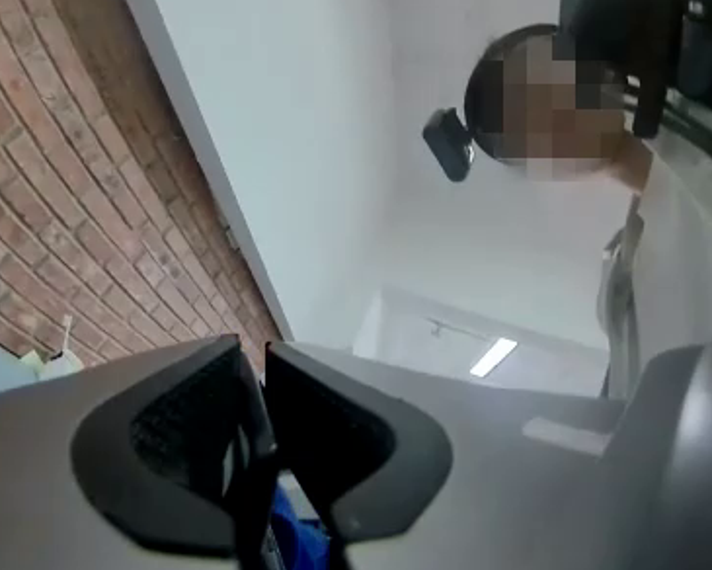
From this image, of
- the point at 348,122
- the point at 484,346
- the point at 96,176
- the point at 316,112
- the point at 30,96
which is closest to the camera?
the point at 30,96

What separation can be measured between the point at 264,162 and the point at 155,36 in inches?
18.02

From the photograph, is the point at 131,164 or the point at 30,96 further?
the point at 131,164

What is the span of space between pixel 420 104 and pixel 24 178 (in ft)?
7.05

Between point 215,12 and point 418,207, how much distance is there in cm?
216.7

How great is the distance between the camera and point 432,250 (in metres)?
2.27

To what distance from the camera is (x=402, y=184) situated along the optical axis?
8.037 ft

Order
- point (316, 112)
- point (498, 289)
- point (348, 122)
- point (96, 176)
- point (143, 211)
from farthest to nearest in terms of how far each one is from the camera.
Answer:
point (498, 289)
point (348, 122)
point (316, 112)
point (143, 211)
point (96, 176)

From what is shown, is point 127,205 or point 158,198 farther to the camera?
point 158,198

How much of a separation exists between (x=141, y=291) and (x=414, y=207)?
2.15 meters

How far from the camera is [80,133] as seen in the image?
1.183 ft

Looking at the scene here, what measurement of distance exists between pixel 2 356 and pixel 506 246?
8.576 ft

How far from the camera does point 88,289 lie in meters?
0.53

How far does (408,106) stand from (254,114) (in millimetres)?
1578

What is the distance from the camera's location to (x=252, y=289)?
1225 mm

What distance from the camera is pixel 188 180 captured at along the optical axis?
685mm

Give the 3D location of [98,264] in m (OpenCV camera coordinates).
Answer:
(-0.591, -0.012, 0.527)

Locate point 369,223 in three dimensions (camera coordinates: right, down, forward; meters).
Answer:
(0.099, -0.399, 1.989)

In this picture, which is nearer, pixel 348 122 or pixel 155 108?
pixel 155 108

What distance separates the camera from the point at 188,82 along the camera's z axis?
43.5 centimetres

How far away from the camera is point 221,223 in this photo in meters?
0.89

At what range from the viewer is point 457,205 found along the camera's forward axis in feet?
7.83

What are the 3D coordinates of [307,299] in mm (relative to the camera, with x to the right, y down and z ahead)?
(-225, 73, 1426)
